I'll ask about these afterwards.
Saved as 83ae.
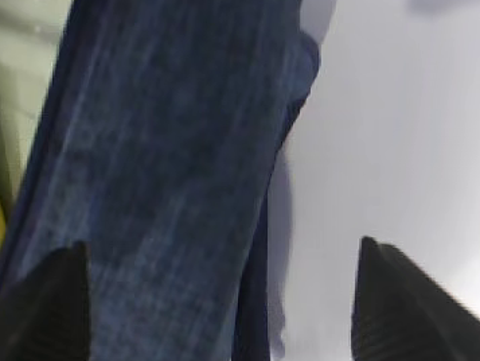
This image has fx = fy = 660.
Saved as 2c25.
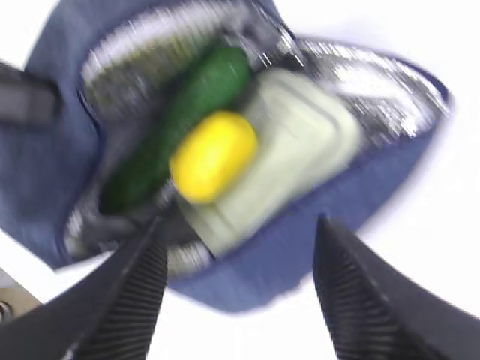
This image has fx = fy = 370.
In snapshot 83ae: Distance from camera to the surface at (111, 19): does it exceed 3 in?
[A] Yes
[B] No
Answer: A
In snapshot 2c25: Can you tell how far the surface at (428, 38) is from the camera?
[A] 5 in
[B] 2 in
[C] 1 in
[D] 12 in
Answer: D
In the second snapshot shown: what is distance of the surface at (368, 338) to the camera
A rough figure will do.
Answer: 3 in
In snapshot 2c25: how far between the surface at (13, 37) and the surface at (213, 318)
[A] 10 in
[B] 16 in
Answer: B
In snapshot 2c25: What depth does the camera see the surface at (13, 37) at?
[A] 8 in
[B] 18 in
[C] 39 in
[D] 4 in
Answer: B
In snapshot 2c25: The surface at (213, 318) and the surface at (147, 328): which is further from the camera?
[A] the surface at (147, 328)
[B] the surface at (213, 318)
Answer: B
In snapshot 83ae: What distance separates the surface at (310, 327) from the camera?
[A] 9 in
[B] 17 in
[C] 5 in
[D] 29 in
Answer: A
